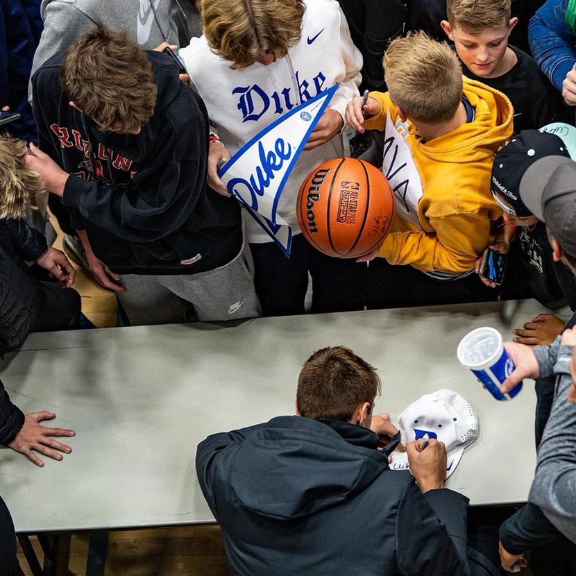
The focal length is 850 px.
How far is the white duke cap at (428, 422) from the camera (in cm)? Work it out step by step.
Edge pixels: (397, 426), (479, 426)
Real size ≈ 26.2 cm
Size in the image = 479 - 397 = 82 px
Distance = focal length × real size / size in the image = 850 × 26.2 / 82 = 271.6 cm
